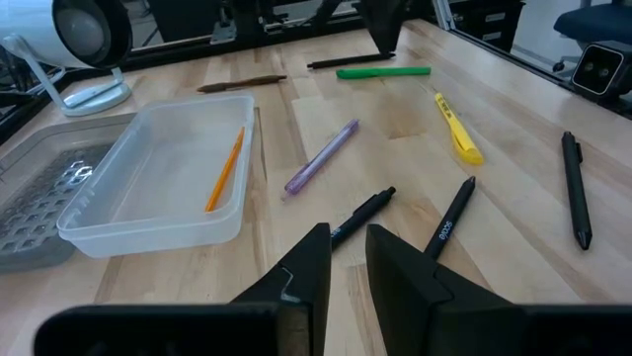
the black pen seen at (583,230) or the green pen seen at (356,73) closer to end-of-arm tool:
black pen
the orange pencil lateral side:
left
the yellow marker seen at (466,148) horizontal offset from tool tip (centimetres):
right by 13.2
distance, fingertips to the lilac pen seen at (308,171) (centimetres):
20.7
depth of the yellow marker seen at (466,148) (centimetres):
30.8
